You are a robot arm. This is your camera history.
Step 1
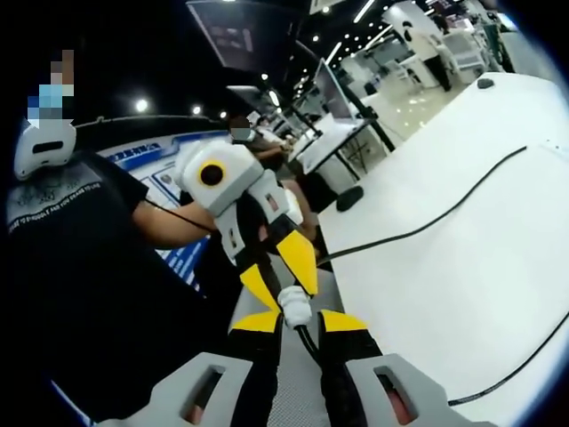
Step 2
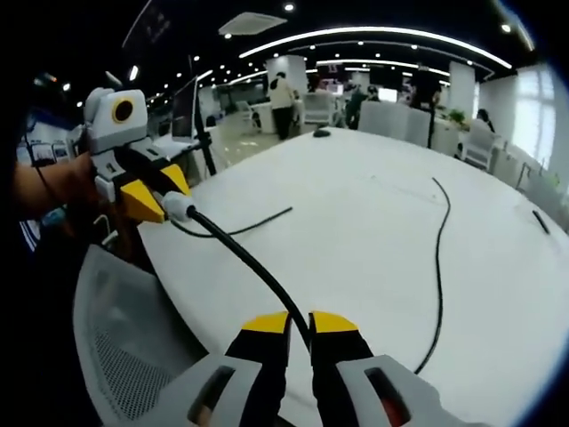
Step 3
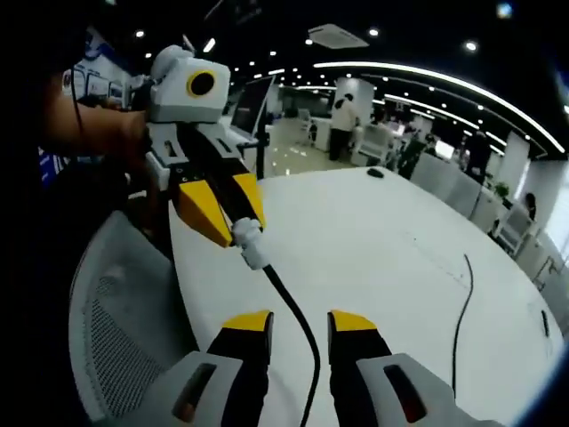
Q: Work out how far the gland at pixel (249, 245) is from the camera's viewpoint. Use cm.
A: approx. 11.4 cm
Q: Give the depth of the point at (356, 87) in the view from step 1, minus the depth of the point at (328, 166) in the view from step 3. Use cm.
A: 60.3 cm
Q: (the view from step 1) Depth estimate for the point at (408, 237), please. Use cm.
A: approx. 30.7 cm
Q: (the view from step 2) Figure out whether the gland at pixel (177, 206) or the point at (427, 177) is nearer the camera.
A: the gland at pixel (177, 206)
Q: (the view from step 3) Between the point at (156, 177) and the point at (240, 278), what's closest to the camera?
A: the point at (156, 177)
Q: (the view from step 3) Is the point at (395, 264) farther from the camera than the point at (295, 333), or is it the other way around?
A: the point at (395, 264)
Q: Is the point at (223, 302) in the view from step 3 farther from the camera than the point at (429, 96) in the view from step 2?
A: no
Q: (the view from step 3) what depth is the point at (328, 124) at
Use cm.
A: approx. 369.0 cm
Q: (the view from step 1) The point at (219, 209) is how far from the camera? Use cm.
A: approx. 19.2 cm
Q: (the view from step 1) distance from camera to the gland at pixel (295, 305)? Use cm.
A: approx. 11.7 cm
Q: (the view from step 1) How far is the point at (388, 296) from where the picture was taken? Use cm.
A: approx. 25.9 cm
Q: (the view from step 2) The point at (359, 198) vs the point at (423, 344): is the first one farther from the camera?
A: yes
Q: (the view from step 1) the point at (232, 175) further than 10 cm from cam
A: yes
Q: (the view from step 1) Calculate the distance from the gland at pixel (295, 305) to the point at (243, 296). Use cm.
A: approx. 21.6 cm
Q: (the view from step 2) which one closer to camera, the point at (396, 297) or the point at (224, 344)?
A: the point at (224, 344)
